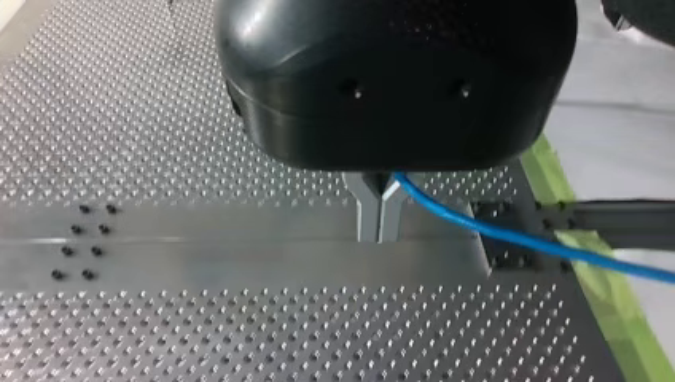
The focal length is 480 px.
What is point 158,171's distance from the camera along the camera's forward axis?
0.60 meters

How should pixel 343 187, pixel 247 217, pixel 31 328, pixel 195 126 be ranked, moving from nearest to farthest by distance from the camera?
pixel 31 328 < pixel 247 217 < pixel 343 187 < pixel 195 126

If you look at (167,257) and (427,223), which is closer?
(167,257)

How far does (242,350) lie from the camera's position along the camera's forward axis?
0.45 metres

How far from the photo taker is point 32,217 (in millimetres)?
541

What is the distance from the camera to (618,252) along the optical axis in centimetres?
54.0

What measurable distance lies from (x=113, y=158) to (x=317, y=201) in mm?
266

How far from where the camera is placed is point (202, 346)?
448 mm

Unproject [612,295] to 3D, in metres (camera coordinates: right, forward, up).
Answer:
(0.278, 0.503, -0.092)

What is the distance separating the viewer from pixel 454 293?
1.633 feet

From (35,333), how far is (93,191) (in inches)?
7.17

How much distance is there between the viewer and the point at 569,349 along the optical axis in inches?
18.15

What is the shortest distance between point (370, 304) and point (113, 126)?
1.400 feet

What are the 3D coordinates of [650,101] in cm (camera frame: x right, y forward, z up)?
(47.8, 75.4, 16.4)

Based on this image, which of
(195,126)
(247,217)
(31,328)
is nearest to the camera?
(31,328)

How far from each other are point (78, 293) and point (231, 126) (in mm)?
289

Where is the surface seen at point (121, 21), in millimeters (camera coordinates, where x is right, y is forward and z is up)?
(-382, 839, 319)

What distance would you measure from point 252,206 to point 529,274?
12.49 inches

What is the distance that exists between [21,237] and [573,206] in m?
0.63

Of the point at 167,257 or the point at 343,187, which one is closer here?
the point at 167,257

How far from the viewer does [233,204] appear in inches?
22.33

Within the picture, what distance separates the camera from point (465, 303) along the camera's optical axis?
0.49m

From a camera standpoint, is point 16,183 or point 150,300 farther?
point 16,183
